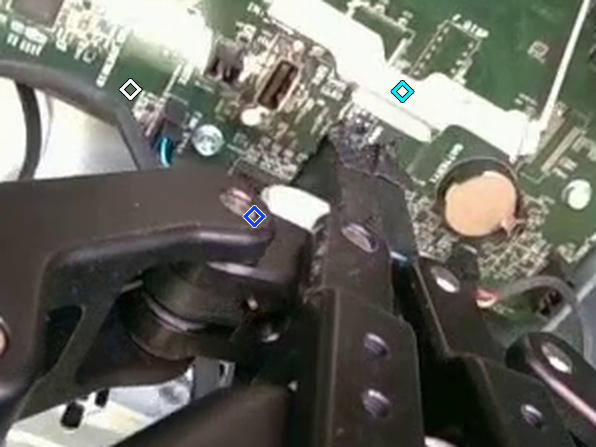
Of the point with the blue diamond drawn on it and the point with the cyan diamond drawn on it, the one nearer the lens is the point with the blue diamond drawn on it.
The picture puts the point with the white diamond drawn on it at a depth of 20.2 centimetres.
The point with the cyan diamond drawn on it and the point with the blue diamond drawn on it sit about 4.9 centimetres from each other.
